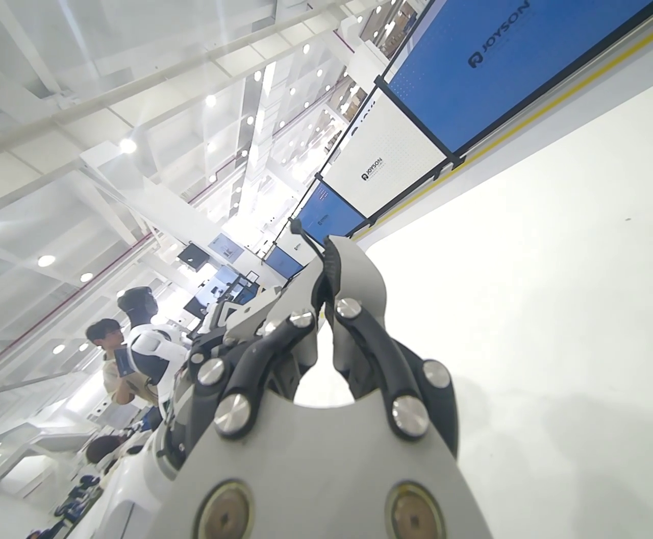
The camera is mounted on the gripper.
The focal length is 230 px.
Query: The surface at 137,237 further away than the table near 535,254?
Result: yep
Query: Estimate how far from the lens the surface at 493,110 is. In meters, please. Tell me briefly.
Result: About 1.61 m.
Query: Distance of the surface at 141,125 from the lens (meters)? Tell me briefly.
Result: Close to 2.83 m.
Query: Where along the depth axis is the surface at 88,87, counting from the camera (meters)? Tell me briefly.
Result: Somewhere near 2.49 m.
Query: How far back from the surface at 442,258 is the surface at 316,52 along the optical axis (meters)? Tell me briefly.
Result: It's 4.65 m farther away.
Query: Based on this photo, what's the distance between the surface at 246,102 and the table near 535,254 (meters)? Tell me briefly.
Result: The distance is about 5.44 m.
